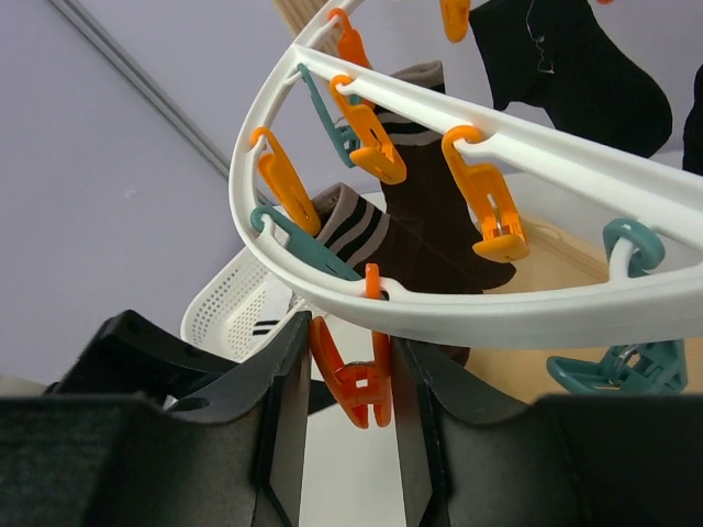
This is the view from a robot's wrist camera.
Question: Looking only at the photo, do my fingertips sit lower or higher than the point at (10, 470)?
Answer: higher

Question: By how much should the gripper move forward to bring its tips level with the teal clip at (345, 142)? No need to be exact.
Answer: approx. 135 mm

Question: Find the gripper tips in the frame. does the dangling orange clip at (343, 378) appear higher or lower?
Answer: lower

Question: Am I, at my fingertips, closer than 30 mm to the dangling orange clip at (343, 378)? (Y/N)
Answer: Y

